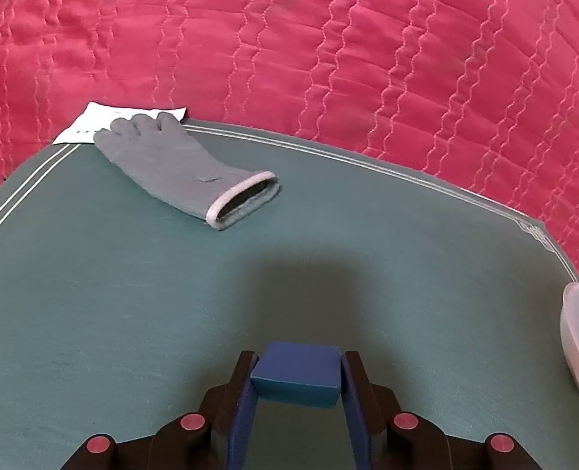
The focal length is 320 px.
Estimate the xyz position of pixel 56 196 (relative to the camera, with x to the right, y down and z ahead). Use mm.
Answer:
(-201, -40, 227)

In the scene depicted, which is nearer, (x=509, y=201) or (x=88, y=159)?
(x=88, y=159)

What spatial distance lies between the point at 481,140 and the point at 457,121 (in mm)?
57

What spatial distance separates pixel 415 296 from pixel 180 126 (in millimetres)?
274

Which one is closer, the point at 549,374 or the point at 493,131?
the point at 549,374

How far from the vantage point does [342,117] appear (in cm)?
40.9

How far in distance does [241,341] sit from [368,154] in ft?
1.145

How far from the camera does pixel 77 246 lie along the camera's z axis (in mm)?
191

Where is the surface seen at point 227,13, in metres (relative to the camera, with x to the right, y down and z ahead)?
(-0.077, -0.274, 0.324)

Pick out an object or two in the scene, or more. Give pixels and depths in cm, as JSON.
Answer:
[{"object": "grey glove", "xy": [185, 174], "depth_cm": 25.6}, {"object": "green table", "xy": [91, 316], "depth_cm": 15.6}, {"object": "red quilted cloth", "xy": [327, 38], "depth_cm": 34.9}, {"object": "white paper", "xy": [91, 124], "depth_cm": 32.3}, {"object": "blue block", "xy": [297, 373], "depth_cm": 10.3}]

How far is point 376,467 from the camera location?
60mm

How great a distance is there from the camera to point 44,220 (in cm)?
20.2

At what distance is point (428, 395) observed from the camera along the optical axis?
166mm

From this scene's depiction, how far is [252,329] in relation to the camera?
0.178 metres

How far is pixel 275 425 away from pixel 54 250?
7.28 inches

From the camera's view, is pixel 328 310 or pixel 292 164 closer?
pixel 328 310

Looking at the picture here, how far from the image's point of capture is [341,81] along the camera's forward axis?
38.2cm

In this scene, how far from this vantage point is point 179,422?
7.3cm
